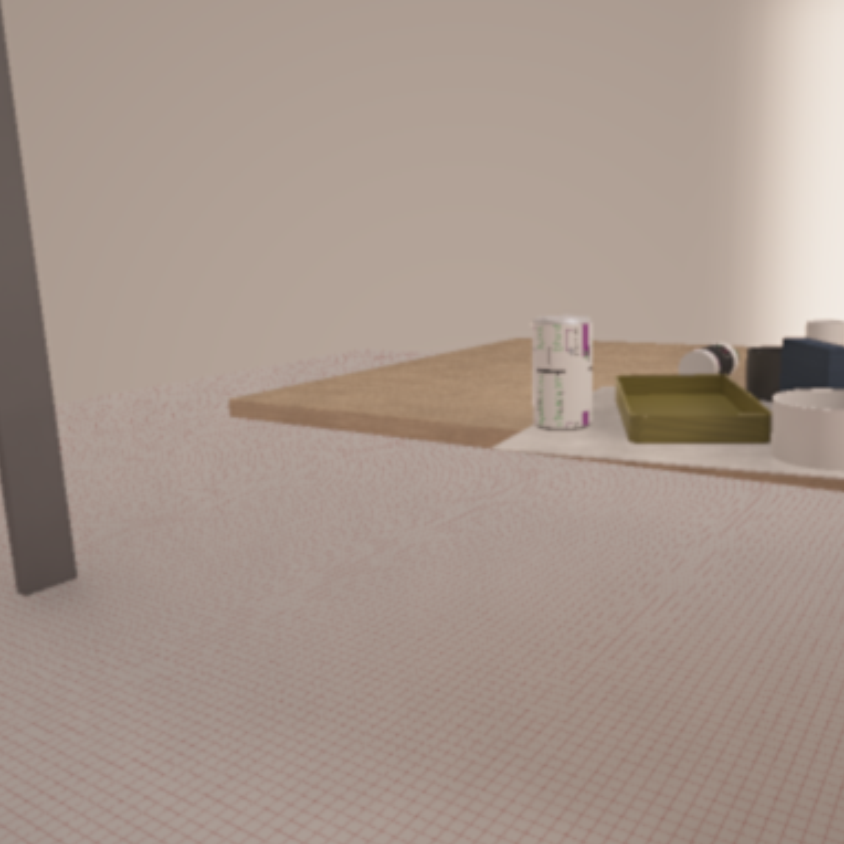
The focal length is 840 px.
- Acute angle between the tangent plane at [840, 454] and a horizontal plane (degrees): 89
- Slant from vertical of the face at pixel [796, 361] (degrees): 0
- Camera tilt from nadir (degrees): 78
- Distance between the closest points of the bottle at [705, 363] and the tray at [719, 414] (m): 0.063
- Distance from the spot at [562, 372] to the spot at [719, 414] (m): 0.207
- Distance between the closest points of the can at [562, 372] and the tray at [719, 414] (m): 0.035
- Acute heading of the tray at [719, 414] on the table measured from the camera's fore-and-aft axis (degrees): 10
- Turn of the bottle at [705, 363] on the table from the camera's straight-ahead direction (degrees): 38
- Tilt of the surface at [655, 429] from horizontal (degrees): 90
